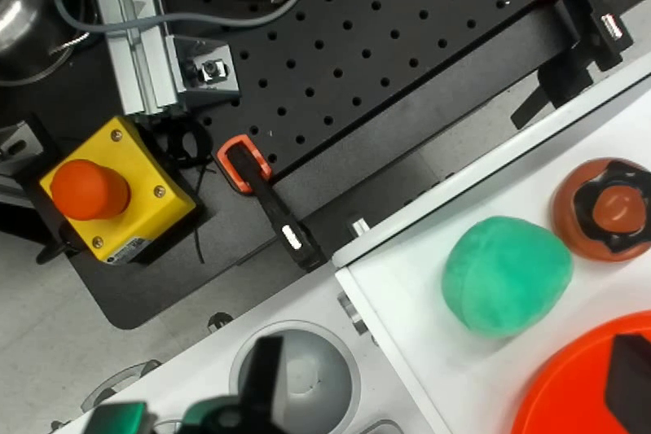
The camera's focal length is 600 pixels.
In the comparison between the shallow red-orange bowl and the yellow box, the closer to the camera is the shallow red-orange bowl.
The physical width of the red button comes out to 0.041 metres.
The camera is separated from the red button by 0.367 metres.
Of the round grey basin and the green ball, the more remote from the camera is the round grey basin.
